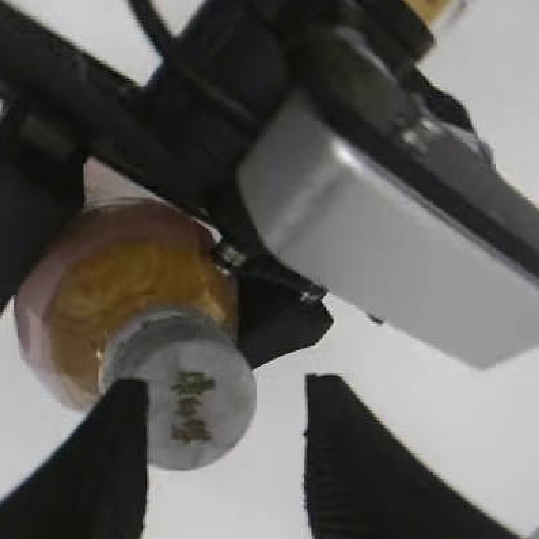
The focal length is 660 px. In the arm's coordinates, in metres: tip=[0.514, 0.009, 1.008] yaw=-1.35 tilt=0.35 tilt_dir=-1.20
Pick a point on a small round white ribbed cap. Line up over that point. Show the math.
Small round white ribbed cap: pixel (200, 380)
Spot straight below the gripper: (198, 381)
Gap right in the picture: about 0.000 m
Gap up in the picture: about 0.001 m
Picture right, in the arm's axes = (cos(yaw), sin(yaw)) = (cos(-1.35), sin(-1.35)) = (0.219, -0.976)
Picture up, in the arm's axes = (-sin(yaw), cos(yaw)) = (0.976, 0.219)
Move = gap right * picture right + gap up * picture up = 0.000 * (0.219, -0.976) + 0.001 * (0.976, 0.219) = (0.001, 0.000) m
New position = tip + move = (0.514, 0.009) + (0.001, 0.000) = (0.515, 0.009) m
Distance to move = sqrt(0.001^2 + 0.000^2) = 0.001 m
Lined up to begin with (within 0.02 m)? 0.001 < 0.02, so yes
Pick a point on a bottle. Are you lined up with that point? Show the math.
Bottle: pixel (128, 299)
Spot straight below the gripper: (198, 381)
Gap right in the picture: about -0.006 m
Gap up in the picture: about 0.004 m
Picture right, in the arm's axes = (cos(yaw), sin(yaw)) = (cos(-1.35), sin(-1.35)) = (0.219, -0.976)
Picture up, in the arm's axes = (-sin(yaw), cos(yaw)) = (0.976, 0.219)
Move = gap right * picture right + gap up * picture up = -0.006 * (0.219, -0.976) + 0.004 * (0.976, 0.219) = (0.003, 0.007) m
New position = tip + move = (0.514, 0.009) + (0.003, 0.007) = (0.517, 0.016) m
Distance to move = sqrt(0.003^2 + 0.007^2) = 0.008 m
Lined up (within 0.02 m)? 0.008 < 0.02, so yes
